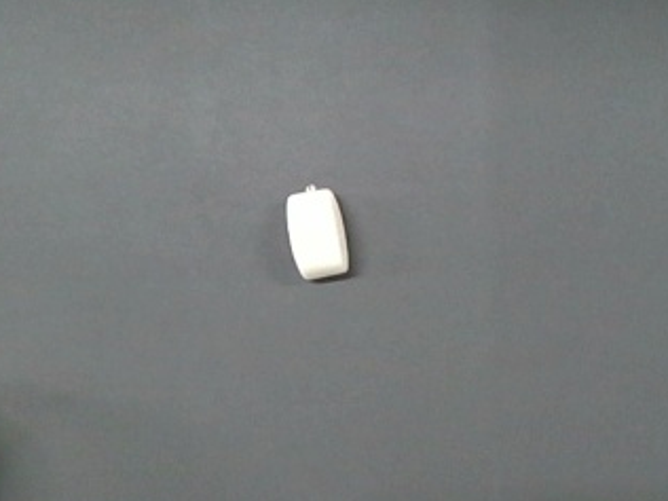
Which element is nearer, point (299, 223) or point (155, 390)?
point (299, 223)

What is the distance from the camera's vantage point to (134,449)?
63.5 cm

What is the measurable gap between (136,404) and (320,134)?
24.8cm

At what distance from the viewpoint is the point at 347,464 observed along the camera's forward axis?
61.5cm

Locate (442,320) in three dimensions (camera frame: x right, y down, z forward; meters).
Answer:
(0.083, 0.053, 0.610)

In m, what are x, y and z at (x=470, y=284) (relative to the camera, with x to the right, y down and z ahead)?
(0.103, 0.026, 0.608)

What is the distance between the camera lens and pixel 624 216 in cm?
59.5

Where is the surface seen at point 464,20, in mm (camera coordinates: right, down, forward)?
(97, -168, 613)

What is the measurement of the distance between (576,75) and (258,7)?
0.783ft

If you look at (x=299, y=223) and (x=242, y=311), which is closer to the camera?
(x=299, y=223)

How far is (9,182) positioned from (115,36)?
13.5 cm

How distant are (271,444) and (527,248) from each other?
0.244 m

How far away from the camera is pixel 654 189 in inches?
23.36

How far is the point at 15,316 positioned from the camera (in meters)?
0.648

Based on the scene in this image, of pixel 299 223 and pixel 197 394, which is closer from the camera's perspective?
pixel 299 223

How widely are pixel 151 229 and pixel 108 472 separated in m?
0.190

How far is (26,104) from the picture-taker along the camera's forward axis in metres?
0.650

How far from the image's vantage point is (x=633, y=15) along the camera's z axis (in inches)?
23.57

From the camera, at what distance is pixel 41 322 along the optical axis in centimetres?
64.6

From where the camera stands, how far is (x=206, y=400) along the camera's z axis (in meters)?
0.630

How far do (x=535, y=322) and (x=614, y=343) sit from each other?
0.200 ft
